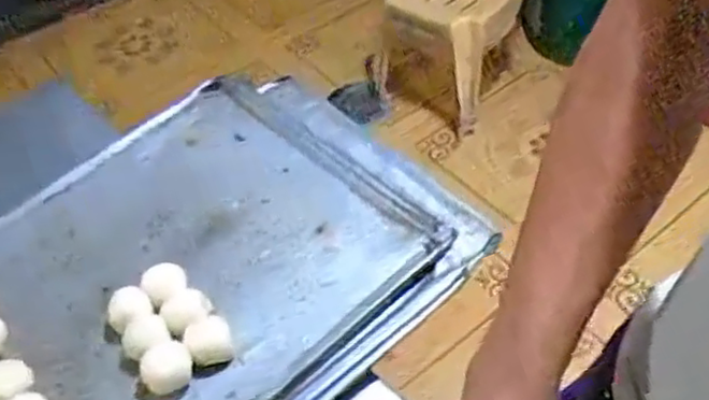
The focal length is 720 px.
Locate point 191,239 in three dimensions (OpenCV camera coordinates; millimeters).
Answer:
(-146, 35, 643)

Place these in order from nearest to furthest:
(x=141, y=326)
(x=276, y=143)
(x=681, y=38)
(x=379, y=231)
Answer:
(x=681, y=38), (x=141, y=326), (x=379, y=231), (x=276, y=143)

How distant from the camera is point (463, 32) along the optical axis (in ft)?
5.377

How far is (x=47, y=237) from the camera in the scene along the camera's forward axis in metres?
0.662

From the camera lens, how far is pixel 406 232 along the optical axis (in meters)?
0.622

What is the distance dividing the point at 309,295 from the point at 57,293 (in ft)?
0.728

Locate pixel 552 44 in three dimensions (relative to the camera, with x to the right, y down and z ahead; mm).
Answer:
(507, -397, 1828)

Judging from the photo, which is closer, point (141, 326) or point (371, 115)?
point (141, 326)

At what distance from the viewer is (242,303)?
0.593 m

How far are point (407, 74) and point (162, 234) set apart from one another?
4.136 feet

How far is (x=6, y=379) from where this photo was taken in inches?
21.70

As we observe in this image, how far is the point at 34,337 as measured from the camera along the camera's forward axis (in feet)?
1.936

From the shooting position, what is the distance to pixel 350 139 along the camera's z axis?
0.717m

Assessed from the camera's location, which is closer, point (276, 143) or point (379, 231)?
point (379, 231)

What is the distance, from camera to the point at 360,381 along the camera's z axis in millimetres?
572

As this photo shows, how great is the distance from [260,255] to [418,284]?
141mm

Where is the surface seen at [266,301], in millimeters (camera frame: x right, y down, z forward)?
(-73, 84, 594)

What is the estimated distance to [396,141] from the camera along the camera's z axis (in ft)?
6.117

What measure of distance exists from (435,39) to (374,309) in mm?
1281

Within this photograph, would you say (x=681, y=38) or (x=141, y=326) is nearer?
(x=681, y=38)

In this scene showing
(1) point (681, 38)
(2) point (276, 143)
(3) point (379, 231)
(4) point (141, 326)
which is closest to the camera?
(1) point (681, 38)

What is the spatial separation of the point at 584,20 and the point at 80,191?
147.1 cm

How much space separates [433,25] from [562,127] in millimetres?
1351
